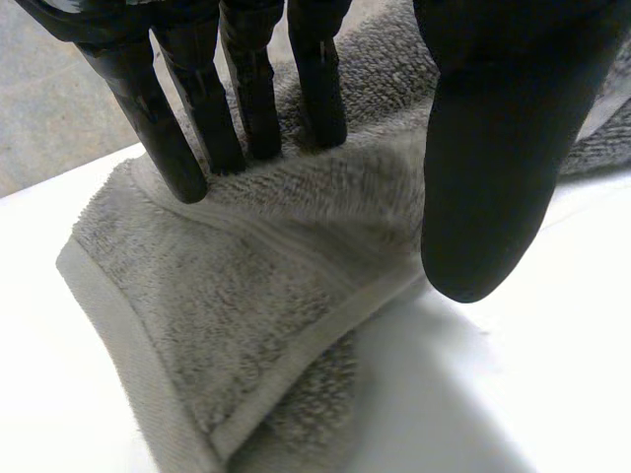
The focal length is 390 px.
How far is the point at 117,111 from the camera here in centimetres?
55.6

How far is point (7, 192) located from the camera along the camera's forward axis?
55.1cm

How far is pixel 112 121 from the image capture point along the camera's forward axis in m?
0.559

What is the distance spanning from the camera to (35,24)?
19.08 inches

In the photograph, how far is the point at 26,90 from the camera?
1.670 ft

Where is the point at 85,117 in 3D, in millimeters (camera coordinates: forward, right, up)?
(545, -328, 173)

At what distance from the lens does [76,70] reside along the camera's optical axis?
0.518 meters

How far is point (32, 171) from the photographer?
1.805 feet

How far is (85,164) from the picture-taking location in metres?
0.567

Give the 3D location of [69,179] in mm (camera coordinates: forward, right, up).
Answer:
(536, -345, 84)

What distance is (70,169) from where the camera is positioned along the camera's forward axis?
0.563 metres

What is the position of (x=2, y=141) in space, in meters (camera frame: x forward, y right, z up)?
(0.524, -0.428, 0.134)
